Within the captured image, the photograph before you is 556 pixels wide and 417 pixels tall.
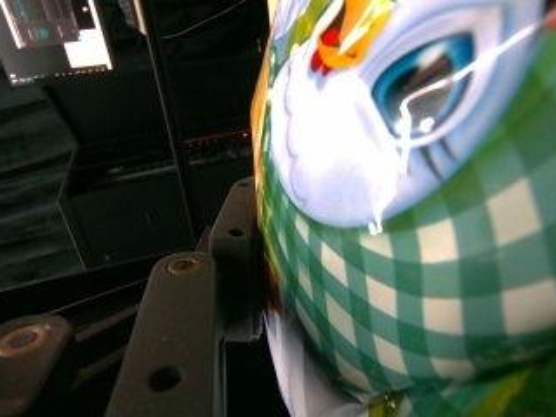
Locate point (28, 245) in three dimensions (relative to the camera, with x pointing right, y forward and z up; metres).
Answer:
(-1.379, 2.200, -0.208)

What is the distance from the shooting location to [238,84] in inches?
71.55

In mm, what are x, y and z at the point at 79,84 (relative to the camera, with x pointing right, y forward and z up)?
(-772, 1531, 486)

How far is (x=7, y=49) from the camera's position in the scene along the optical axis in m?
1.434

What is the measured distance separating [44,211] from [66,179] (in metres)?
0.704

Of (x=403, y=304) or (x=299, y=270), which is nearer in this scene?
(x=403, y=304)

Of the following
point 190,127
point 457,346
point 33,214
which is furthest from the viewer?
point 33,214

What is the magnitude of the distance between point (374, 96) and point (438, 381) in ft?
0.156

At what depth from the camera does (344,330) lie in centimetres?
7.3

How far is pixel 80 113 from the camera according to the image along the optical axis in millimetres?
1683

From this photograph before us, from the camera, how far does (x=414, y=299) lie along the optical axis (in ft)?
0.193

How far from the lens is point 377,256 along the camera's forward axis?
0.206 feet

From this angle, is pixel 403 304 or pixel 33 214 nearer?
pixel 403 304

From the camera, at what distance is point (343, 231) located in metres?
0.068

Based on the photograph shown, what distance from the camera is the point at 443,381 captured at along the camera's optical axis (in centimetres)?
5.9

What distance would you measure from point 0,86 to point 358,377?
2278 millimetres

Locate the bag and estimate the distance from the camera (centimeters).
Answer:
[480,198], 4.9 centimeters

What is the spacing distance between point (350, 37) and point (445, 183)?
3.0 cm
